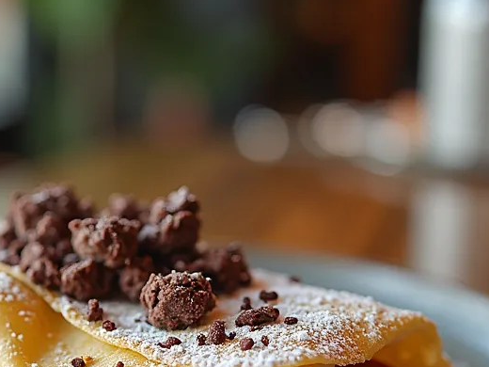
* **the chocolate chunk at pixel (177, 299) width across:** 19 millimeters
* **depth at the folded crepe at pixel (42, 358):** 404 millimeters
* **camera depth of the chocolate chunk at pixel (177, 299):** 393 millimeters
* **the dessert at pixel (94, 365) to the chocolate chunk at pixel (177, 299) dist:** 27 millimeters
